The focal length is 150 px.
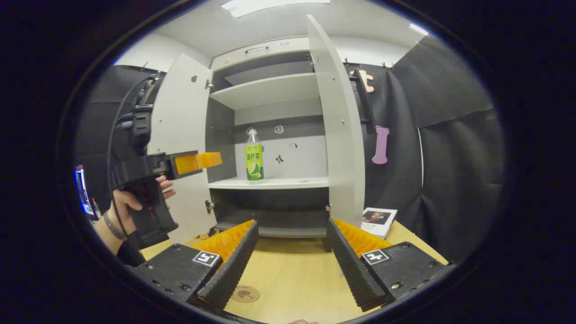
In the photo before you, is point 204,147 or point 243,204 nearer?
point 204,147

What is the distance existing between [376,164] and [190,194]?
1.050m

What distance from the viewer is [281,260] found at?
0.466 meters

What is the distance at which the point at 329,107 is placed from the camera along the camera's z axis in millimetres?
303

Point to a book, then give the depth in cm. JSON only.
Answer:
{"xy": [378, 220], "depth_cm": 52.2}

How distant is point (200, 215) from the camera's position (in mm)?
461

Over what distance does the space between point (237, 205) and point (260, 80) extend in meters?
0.717

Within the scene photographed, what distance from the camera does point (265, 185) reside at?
0.443 m

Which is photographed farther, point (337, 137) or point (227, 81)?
point (227, 81)

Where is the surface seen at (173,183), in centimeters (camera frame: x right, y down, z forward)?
(-36.8, 6.6, 35.0)

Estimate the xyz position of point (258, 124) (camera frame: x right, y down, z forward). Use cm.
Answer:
(-15.3, -23.8, 70.7)

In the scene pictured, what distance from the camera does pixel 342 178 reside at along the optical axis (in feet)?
0.836

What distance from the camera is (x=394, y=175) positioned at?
2.715ft

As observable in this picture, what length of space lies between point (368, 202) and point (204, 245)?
1.046 meters

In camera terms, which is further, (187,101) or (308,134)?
(308,134)

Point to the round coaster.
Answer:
[245, 294]

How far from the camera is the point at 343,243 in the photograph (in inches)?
3.73

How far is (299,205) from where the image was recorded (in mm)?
728

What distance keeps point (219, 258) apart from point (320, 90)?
19.55 inches

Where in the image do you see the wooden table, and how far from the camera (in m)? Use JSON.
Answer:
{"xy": [292, 274], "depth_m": 0.373}
